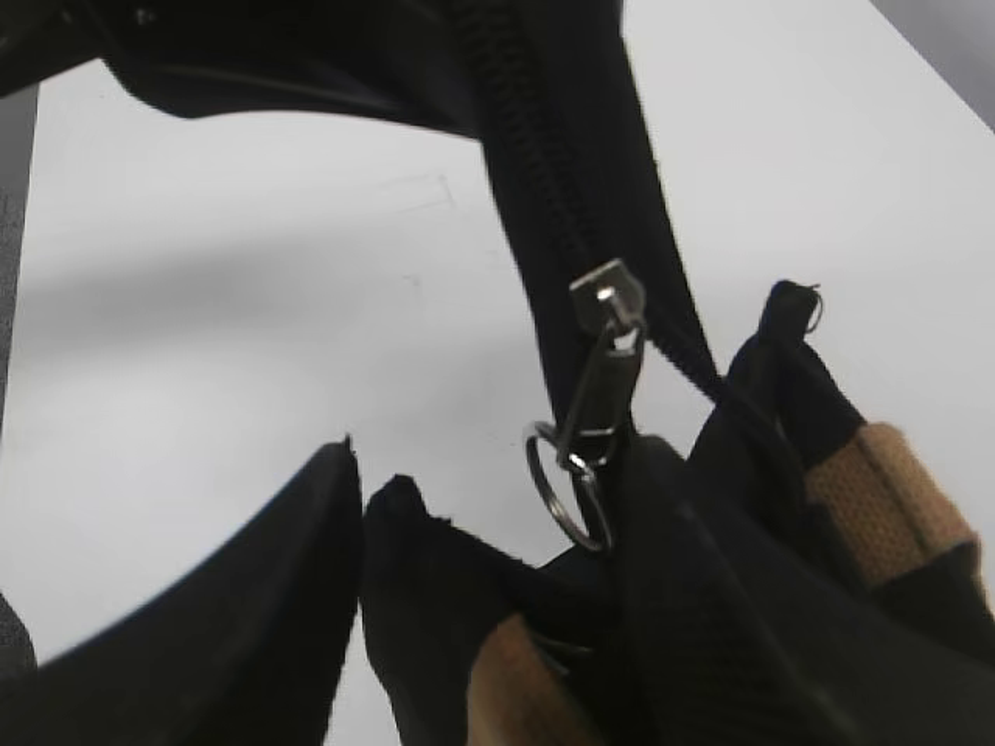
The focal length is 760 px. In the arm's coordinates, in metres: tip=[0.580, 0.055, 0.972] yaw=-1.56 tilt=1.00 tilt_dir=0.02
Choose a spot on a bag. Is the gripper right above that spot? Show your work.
Bag: at (775, 586)
Spot straight below the gripper: (502, 701)
Offset right in the picture ≈ 0.029 m
Offset up in the picture ≈ -0.023 m, after correcting for the viewing angle (in raw pixels, the point is above the landing spot)
Picture right, in the arm's axes = (cos(yaw), sin(yaw)) = (cos(-1.56), sin(-1.56)) = (0.011, -1.000)
Picture up, in the arm's axes = (-sin(yaw), cos(yaw)) = (1.000, 0.011)
Move = offset right × picture right + offset up × picture up = 0.029 × (0.011, -1.000) + (-0.023) × (1.000, 0.011) = (-0.023, -0.029) m
Goal = tip + move = (0.580, 0.055) + (-0.023, -0.029) = (0.557, 0.026) m
Length of the move = √((-0.023)² + (-0.029)²) = 0.037 m
Lined up (within 0.02 m)? 0.037 ≥ 0.02, so no
